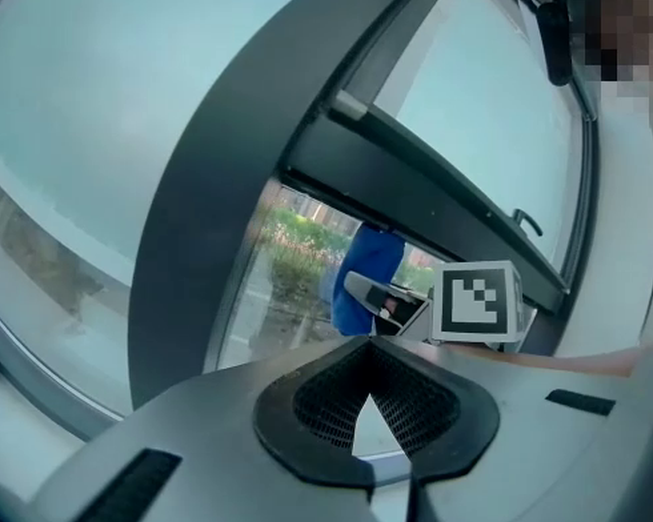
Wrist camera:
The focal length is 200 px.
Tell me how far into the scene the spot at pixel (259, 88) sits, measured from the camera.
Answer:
11.7 centimeters.
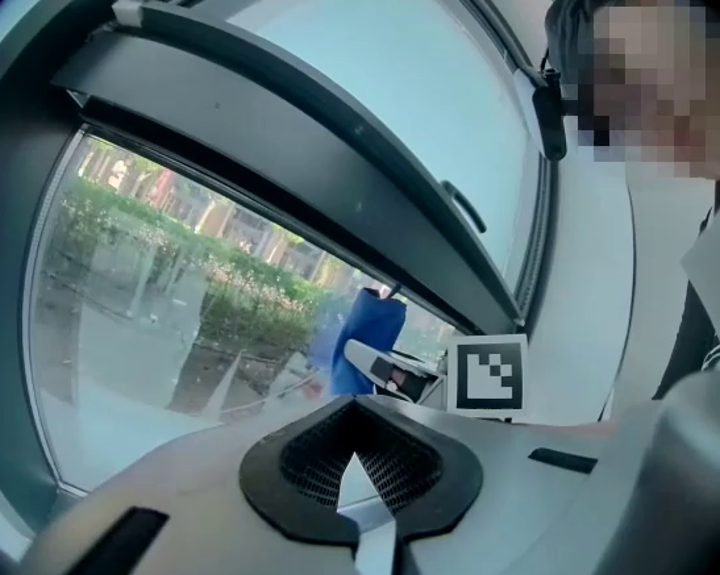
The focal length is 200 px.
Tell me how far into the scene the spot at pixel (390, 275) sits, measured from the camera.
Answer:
27.3 centimeters.
